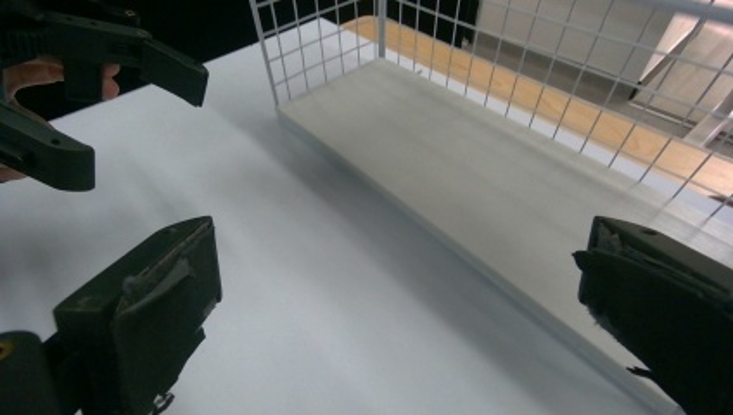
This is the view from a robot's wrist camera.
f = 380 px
Query: Point 175,211 is how far from the camera in inches?
Result: 13
Query: Point 631,102 is how far from the camera in inches?
Result: 58
Query: Point 533,153 is how far from the camera in inches?
Result: 13
Query: Point 495,334 is how far from the camera in inches?
Result: 10
Query: Point 223,227 is how far from the camera in inches?
Result: 12
Query: Point 47,280 is how far from the camera in inches?
Result: 11
